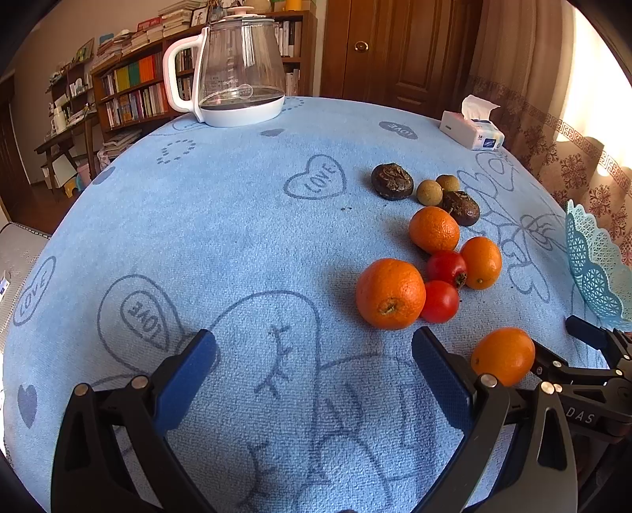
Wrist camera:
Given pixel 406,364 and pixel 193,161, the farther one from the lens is pixel 193,161.
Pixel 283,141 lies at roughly 272 mm from the camera.
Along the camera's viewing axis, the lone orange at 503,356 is 94 mm out.
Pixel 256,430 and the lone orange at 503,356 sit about 131 mm from each other.
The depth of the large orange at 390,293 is 112 mm.
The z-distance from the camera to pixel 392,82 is 1019 mm.
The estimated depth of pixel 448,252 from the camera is 146 mm.
